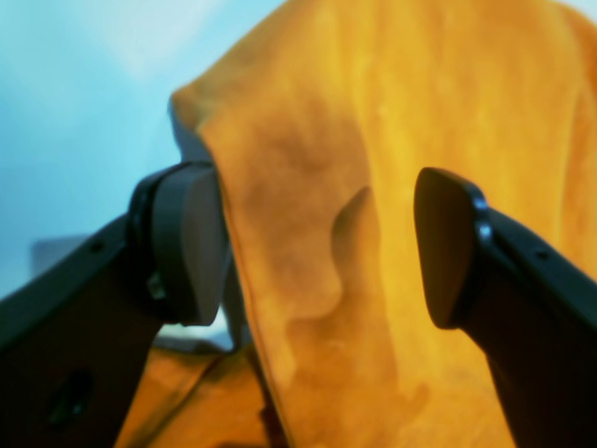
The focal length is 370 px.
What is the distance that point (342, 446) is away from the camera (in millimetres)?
160

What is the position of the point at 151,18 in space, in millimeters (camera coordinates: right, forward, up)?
(-50, 130, 71)

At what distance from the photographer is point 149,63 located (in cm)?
13.1

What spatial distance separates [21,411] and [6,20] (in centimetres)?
12.0

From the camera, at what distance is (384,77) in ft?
0.483

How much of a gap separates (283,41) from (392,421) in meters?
0.170

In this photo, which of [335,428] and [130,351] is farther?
[335,428]

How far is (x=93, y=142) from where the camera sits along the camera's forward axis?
0.418ft

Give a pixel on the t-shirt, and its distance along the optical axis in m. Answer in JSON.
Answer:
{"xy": [391, 85], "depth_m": 0.148}

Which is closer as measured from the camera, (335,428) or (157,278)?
(157,278)

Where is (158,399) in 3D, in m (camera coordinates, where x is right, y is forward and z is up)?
(-0.053, 0.141, -0.066)

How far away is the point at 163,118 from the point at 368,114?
0.075 meters

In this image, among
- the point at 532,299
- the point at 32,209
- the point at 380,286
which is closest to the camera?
the point at 532,299

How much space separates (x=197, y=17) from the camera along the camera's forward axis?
13.4 cm

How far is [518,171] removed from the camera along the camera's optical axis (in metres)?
0.172

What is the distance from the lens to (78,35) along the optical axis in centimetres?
12.3

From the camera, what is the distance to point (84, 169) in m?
0.127

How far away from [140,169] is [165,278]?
0.216 feet
